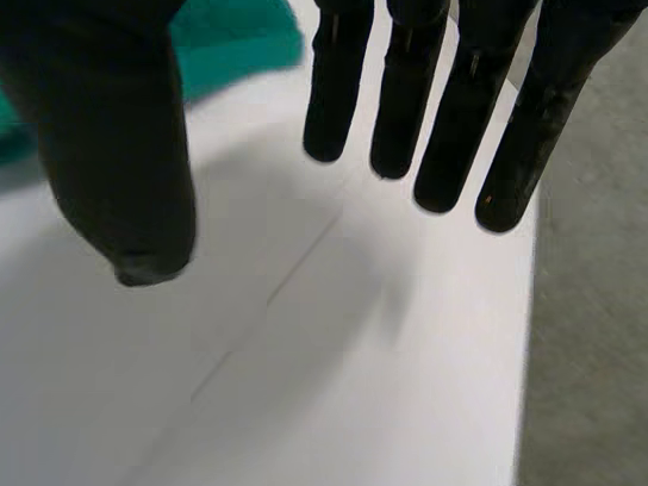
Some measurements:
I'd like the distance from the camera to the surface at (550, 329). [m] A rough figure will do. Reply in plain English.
From where the picture was taken, the surface at (550, 329) is about 0.77 meters away.

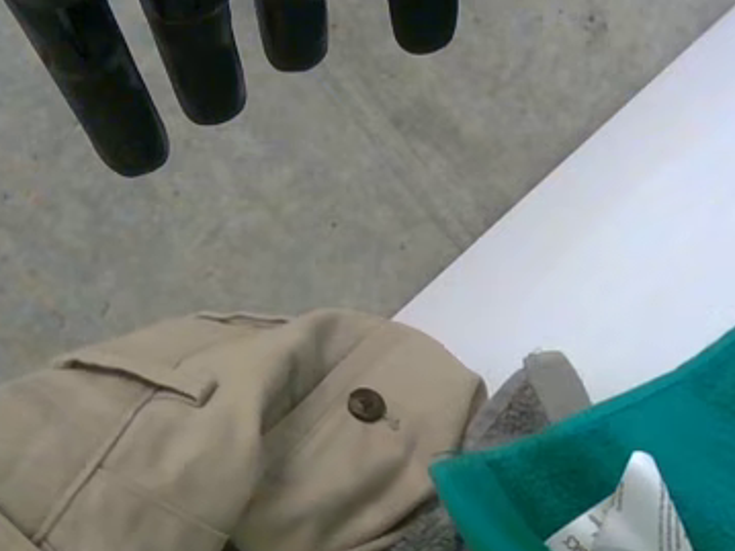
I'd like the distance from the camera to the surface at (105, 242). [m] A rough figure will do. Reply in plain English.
From where the picture was taken, the surface at (105, 242) is about 0.60 meters away.

